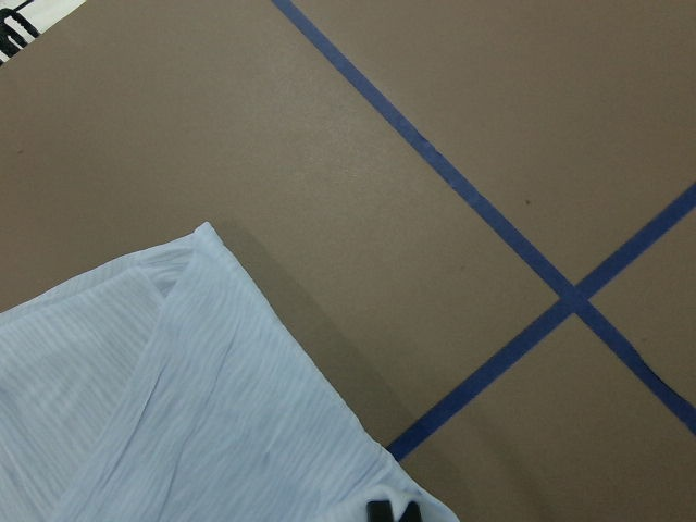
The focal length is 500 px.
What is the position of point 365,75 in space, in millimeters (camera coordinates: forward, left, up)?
(338, -11, 123)

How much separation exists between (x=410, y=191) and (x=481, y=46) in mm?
112

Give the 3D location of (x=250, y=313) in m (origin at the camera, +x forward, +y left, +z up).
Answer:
(0.292, 0.057, -0.032)

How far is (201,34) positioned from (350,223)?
0.190 meters

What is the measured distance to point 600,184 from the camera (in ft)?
0.959

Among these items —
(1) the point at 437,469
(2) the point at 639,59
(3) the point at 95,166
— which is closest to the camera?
(1) the point at 437,469

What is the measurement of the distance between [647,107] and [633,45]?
44 millimetres

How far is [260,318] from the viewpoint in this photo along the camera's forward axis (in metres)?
0.289

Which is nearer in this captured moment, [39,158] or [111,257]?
[111,257]

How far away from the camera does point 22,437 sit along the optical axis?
0.304 metres

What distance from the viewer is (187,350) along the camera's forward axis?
0.299 meters

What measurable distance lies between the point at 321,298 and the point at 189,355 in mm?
85

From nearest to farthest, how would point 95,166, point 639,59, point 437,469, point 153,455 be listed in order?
point 437,469, point 153,455, point 639,59, point 95,166

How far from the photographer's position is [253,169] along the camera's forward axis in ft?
1.086

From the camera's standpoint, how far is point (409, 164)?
315mm

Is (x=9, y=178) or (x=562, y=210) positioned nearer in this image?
(x=562, y=210)

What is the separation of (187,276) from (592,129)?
262 millimetres

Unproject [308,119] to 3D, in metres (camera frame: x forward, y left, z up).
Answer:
(0.335, 0.027, 0.094)

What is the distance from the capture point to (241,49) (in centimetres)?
36.0

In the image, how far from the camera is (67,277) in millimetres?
331

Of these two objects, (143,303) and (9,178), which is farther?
(9,178)

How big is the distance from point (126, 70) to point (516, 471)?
0.370 meters

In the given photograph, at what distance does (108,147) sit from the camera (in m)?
0.354
